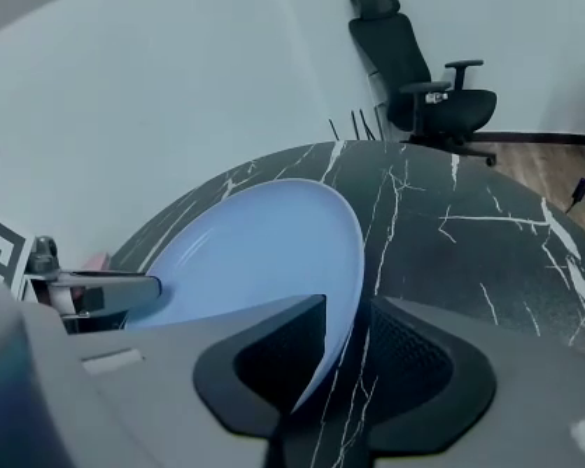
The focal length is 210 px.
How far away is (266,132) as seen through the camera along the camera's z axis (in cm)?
68.6

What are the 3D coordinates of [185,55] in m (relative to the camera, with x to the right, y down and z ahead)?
(-0.325, -0.456, 0.442)

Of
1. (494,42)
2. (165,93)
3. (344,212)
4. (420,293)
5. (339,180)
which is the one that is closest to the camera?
(420,293)

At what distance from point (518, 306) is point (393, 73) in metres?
1.19

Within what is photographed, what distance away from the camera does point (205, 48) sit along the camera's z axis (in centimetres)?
46.6

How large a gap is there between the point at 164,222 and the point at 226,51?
525 mm

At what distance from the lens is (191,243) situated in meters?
0.24

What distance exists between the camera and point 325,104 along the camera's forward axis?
0.83 meters

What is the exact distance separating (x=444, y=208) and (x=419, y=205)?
23 millimetres

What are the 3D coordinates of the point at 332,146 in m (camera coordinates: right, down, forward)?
(0.063, -0.147, 0.329)

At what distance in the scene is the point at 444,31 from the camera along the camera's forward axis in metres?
0.64

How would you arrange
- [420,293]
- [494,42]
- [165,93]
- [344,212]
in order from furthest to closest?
[494,42], [165,93], [344,212], [420,293]

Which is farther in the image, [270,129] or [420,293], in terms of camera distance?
[270,129]

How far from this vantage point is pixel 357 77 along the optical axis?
83.8cm

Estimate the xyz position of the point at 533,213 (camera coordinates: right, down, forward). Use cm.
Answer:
(18.2, -0.6, 9.5)

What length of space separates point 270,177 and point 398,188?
0.719 feet

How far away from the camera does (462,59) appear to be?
27.54 inches

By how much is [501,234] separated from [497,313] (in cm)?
6.1

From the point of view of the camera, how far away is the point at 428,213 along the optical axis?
0.15 metres

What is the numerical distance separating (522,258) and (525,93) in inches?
61.62

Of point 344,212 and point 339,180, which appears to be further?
point 339,180

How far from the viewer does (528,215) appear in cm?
9.8

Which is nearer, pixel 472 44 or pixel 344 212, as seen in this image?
pixel 344 212
